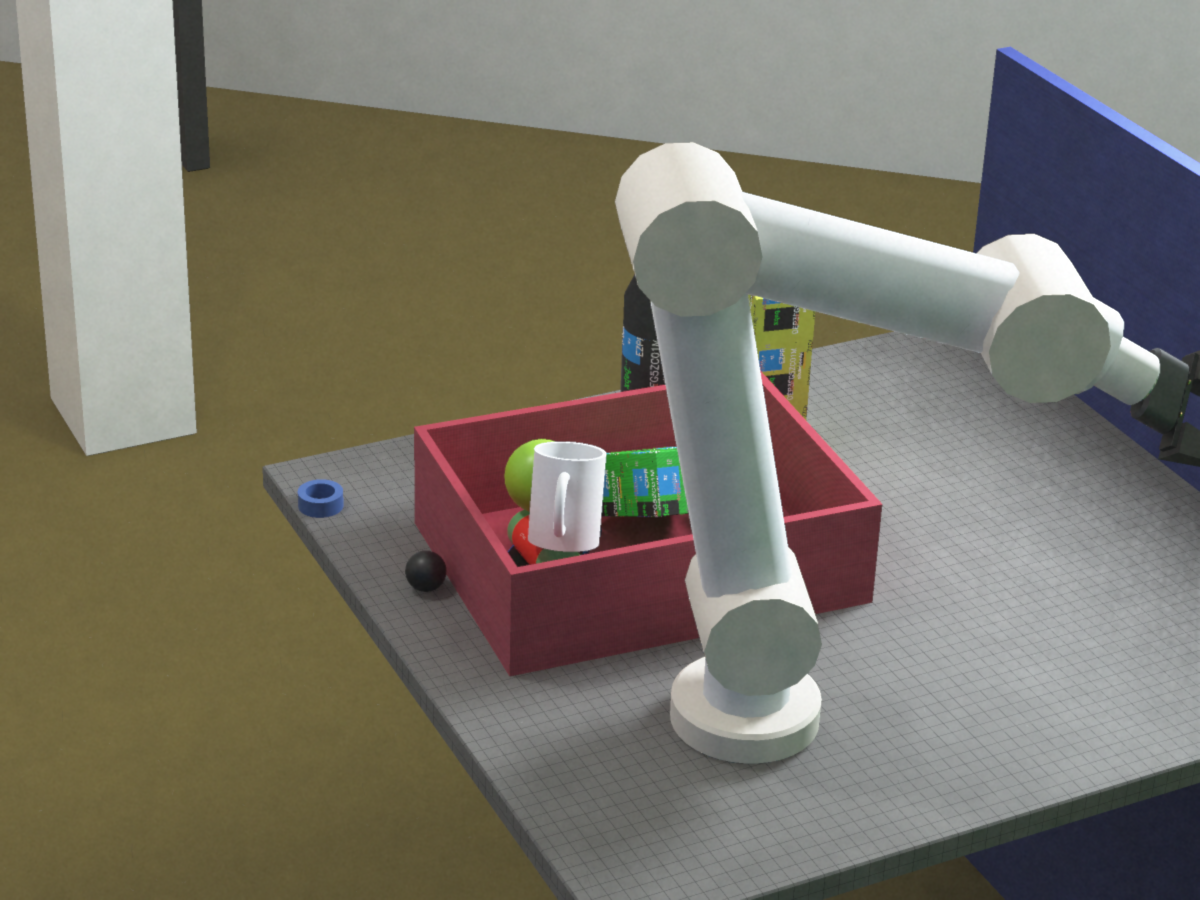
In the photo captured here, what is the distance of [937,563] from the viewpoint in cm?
275.3

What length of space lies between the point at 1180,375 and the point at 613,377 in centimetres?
237.3

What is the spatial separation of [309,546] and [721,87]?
291.1 centimetres

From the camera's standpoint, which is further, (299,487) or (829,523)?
(299,487)

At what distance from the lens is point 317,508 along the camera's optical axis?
109.73 inches

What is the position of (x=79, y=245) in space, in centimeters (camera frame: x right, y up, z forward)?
(-84.3, 33.1, 419.4)

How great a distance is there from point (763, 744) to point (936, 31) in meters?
3.163

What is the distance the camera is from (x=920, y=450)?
9.702ft

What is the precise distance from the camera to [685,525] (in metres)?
2.797

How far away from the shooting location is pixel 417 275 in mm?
5015

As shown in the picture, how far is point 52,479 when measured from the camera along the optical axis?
14.184 feet

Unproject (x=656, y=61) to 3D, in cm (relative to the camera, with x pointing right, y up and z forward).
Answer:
(12.0, 82.6, 550.6)

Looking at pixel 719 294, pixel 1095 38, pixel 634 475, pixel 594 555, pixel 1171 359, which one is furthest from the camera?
pixel 1095 38

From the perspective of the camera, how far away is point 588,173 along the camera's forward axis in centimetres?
544.9

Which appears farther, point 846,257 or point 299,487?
point 299,487

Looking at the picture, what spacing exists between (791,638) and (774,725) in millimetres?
102

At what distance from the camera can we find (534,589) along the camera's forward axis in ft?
8.234
